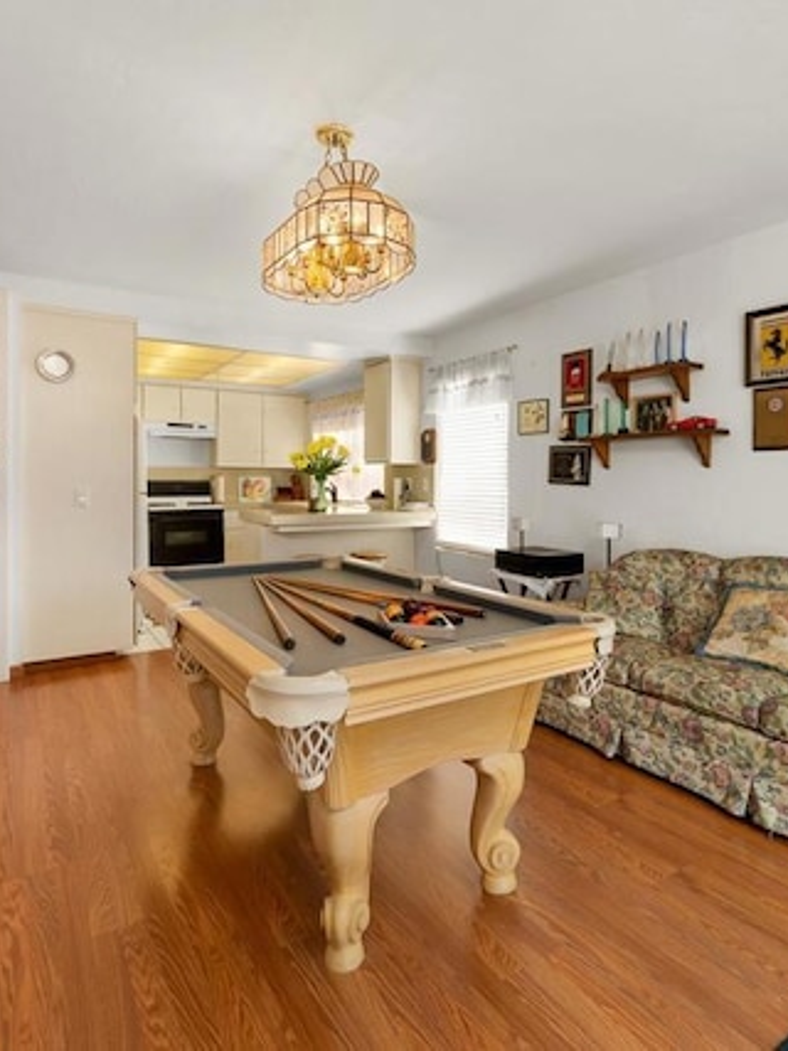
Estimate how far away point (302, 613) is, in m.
2.151
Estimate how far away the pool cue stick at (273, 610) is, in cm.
195.6
